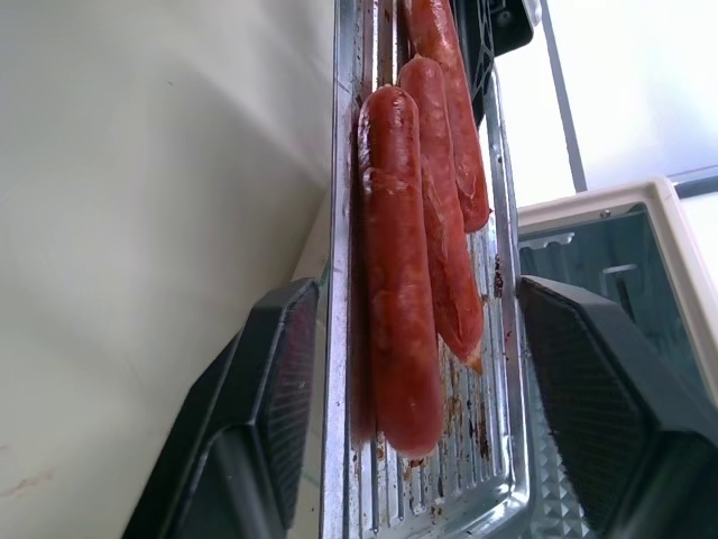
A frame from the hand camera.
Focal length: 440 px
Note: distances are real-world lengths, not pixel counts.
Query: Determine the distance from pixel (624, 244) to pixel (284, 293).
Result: 32.2 cm
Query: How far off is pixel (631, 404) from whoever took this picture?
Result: 6.1 cm
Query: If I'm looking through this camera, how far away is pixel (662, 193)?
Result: 29.5 cm
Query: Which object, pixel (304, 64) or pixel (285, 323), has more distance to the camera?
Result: pixel (304, 64)
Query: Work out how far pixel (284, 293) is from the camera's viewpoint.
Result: 9.8 cm
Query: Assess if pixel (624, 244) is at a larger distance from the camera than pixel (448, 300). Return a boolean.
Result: true
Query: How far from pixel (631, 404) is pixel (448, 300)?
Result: 6.3 cm
